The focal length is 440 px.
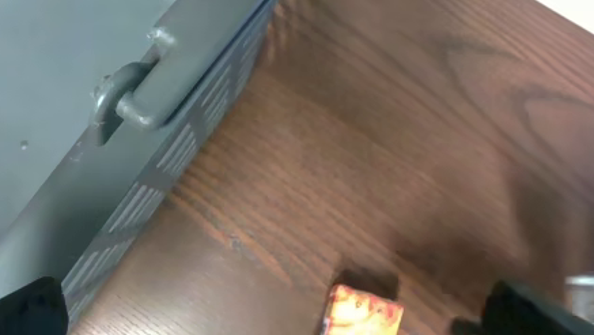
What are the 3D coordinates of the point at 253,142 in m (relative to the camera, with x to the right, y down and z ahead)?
(-0.038, -0.022, 0.379)

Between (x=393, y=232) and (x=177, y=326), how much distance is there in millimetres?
193

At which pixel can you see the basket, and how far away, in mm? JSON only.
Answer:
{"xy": [200, 38], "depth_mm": 163}

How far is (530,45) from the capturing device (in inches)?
16.73

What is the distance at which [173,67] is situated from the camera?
15.8cm

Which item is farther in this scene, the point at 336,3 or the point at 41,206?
the point at 336,3

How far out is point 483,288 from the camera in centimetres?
38.4

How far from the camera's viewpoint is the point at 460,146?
0.401 meters

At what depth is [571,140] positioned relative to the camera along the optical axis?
1.359 feet

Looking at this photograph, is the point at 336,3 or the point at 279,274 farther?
the point at 336,3

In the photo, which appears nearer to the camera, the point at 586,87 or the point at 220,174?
the point at 220,174

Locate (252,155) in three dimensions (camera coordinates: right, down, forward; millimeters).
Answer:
(-39, -10, 377)

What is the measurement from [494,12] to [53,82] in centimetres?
40.8

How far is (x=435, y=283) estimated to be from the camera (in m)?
0.380

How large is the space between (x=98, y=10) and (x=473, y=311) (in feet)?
1.355

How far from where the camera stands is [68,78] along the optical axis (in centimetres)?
36.2

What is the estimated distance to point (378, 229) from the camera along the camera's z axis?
38.1 centimetres

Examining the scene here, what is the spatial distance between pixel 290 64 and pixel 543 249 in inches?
10.74
